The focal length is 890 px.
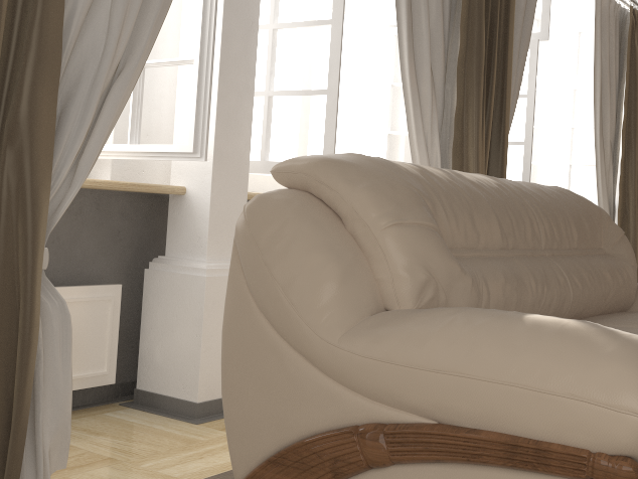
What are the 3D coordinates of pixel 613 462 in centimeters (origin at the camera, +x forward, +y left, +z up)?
(156, -51, -39)

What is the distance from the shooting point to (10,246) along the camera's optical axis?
2.04m

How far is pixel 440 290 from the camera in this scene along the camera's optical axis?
204 cm

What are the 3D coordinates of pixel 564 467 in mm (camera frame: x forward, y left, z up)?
(1602, -438, -407)

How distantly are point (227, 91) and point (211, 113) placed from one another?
103mm

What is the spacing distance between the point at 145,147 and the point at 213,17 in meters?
0.49

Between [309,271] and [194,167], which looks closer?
[309,271]

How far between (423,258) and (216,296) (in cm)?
129

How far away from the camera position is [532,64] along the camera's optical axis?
4989 millimetres

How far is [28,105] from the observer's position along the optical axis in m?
2.02

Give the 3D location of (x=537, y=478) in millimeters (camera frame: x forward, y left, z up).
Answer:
(1647, -402, -438)

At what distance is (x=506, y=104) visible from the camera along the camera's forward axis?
13.3ft

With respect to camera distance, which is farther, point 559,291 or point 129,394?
point 129,394

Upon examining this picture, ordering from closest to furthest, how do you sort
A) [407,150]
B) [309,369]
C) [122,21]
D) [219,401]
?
[309,369] → [122,21] → [219,401] → [407,150]

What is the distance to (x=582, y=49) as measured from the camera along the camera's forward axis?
649cm

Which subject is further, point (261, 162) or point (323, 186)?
point (261, 162)

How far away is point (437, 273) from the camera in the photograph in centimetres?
203

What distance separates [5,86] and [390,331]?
1.05 meters

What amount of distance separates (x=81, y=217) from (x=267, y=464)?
4.89 ft

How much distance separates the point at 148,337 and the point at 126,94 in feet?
3.88

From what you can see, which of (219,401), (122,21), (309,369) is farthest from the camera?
(219,401)

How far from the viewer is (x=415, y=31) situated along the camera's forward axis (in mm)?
3569

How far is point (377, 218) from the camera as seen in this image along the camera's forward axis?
202cm
